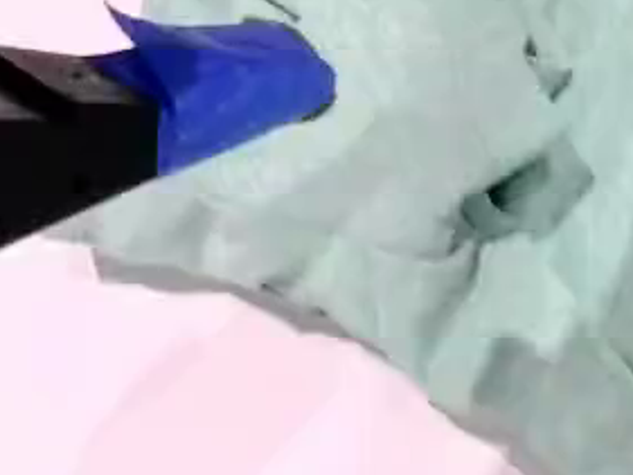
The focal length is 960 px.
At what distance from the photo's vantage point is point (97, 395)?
239 millimetres

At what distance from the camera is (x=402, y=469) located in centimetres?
18.1

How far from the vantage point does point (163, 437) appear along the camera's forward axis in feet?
0.731

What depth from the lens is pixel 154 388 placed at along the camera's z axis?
227mm

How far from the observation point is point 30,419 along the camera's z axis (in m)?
0.253

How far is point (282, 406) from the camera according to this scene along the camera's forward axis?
202mm
